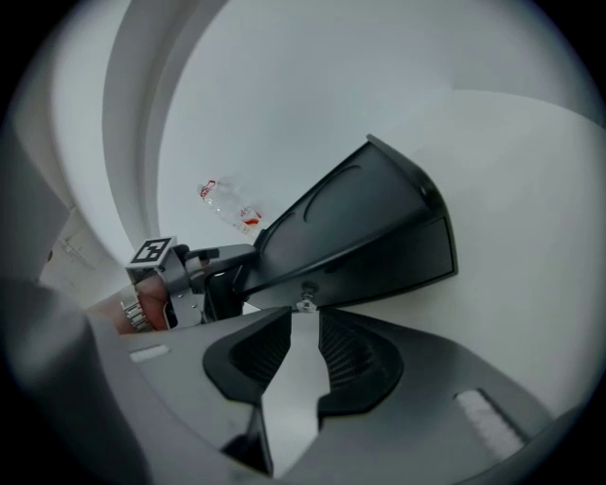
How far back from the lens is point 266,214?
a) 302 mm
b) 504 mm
b
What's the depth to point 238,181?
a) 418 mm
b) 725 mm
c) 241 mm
a
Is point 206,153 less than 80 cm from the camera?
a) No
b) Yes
b
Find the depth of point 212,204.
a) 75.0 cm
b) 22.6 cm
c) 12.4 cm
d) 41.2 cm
d
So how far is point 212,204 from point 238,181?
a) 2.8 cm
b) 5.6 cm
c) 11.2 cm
c
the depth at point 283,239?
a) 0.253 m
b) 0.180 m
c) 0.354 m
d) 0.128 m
b
